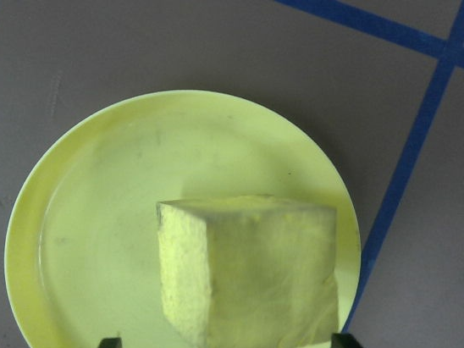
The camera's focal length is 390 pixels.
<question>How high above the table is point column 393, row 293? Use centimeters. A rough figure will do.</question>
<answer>0 centimetres</answer>
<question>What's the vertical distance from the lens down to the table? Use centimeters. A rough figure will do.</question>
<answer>21 centimetres</answer>
